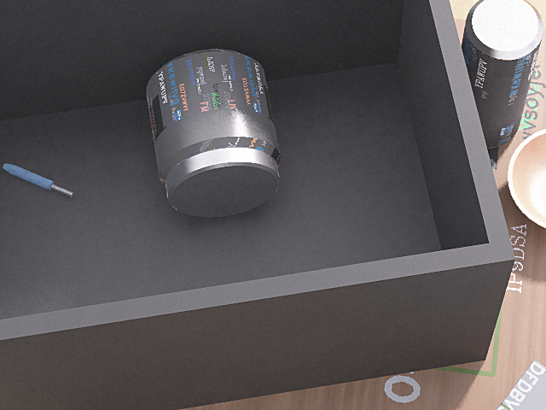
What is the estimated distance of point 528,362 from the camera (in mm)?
1166

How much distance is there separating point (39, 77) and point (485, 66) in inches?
12.63

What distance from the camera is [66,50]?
1.181 m

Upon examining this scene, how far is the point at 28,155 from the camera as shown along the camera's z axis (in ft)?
4.065

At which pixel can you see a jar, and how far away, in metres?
(213, 132), 1.147 metres

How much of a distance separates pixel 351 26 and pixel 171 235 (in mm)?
200

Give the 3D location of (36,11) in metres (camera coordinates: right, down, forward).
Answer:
(-0.161, -0.131, 1.132)

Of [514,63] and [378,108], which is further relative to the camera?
[378,108]

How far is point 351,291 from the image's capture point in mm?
1018

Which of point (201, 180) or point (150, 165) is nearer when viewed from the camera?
point (201, 180)

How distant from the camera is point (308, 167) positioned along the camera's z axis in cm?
123.3

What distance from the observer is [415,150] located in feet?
4.062

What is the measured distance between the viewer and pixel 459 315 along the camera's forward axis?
1083mm

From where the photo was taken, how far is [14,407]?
1098 mm

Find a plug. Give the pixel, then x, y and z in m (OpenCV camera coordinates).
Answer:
(35,178), at (-0.174, -0.019, 1.222)

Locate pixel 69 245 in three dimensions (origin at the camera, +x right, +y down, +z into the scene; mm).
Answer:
(-147, 29, 1206)

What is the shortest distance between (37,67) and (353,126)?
0.239 m

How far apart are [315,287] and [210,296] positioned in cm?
6.4
